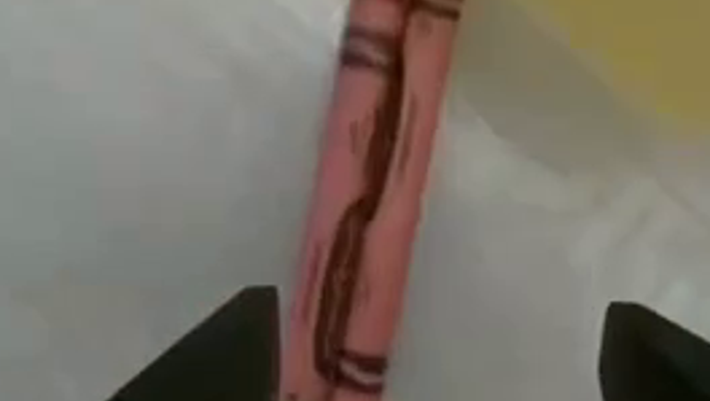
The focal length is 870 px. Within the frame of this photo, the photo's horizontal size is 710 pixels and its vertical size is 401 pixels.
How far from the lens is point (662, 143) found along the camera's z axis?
5.88 inches

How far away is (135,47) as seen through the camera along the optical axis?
0.144 metres

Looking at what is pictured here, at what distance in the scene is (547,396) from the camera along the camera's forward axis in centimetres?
15.0

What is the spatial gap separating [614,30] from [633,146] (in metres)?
0.020

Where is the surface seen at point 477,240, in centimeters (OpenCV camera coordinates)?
(2.1, 0.7, 14.9)

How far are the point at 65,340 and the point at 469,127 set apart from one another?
7.5 cm

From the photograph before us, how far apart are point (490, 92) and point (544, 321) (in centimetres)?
4.0

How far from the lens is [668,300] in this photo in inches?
5.92

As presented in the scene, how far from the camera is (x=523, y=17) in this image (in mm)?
148

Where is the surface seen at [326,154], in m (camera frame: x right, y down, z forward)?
(-0.004, -0.007, 0.135)

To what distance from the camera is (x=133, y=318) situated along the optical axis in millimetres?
144

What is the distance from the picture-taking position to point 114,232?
0.471ft

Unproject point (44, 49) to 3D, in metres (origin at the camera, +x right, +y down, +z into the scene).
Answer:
(-0.051, -0.025, 0.143)

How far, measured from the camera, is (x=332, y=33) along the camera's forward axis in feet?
0.482

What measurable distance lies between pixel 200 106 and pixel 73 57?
0.072ft

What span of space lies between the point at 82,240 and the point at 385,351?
0.053 metres

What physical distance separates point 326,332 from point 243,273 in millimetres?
19

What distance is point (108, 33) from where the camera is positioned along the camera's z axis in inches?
5.67
